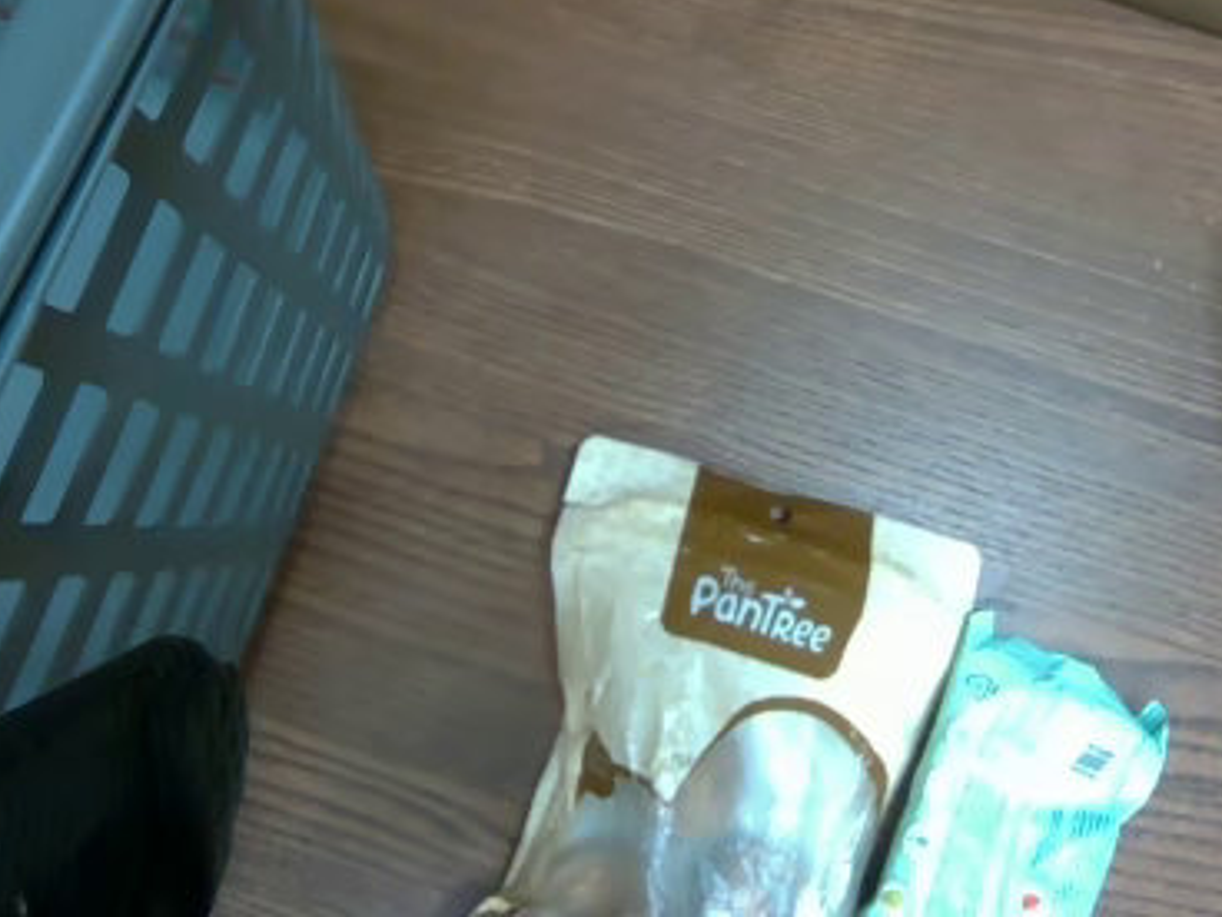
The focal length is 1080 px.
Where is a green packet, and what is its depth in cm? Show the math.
Pixel: (1044, 762)
Endpoints: (925, 761), (1118, 831)
Size in the image = √((1118 - 925)² + (831 - 761)²) = 205 px
Real size ≈ 7.3 cm
Distance from the camera = focal length × real size / size in the image = 1080 × 7.3 / 205 = 38.5 cm
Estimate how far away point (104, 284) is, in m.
0.199
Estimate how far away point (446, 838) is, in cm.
37.8
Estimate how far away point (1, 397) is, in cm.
17.1
